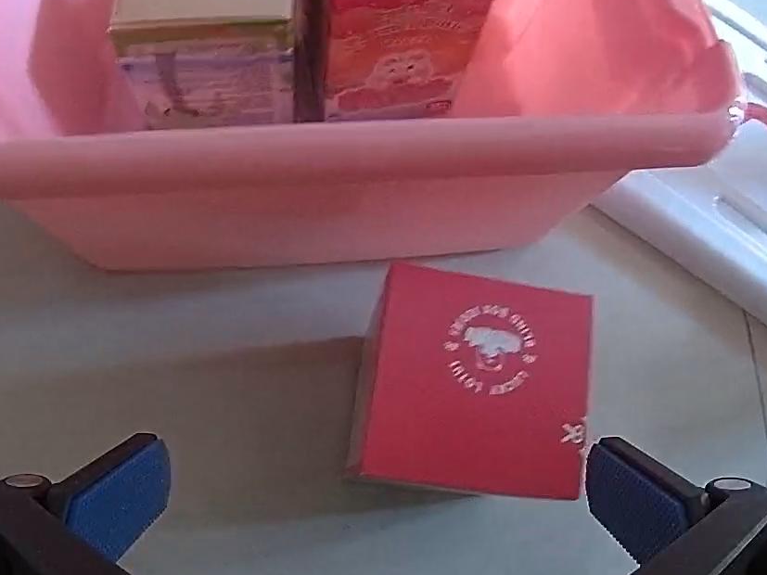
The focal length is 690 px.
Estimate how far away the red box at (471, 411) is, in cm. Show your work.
True size ≈ 6.9 cm
Edge pixels: (462, 491), (488, 278)
Apparent size = √((488 − 462)² + (491 − 278)²) = 215 px
Depth = focal length × true size ÷ apparent size = 690 × 6.9 ÷ 215 = 22.1 cm
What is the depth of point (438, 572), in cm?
30.2
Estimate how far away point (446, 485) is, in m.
0.21
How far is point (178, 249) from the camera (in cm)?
29.4
